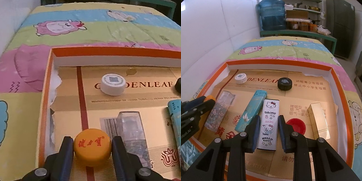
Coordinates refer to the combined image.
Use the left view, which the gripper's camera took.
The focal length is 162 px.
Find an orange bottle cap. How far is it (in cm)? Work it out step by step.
Pixel: (92, 150)
Opposite edges: (92, 128), (92, 167)
Size in pixels = 167 - 128 = 39 px
True size: about 3.2 cm
Depth = focal length * true size / size in pixels = 162 * 3.2 / 39 = 13.3 cm
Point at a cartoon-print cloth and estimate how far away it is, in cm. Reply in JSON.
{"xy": [84, 26], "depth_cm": 35.0}
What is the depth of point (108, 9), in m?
0.480
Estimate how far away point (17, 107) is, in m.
0.170
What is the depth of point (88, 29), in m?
0.336
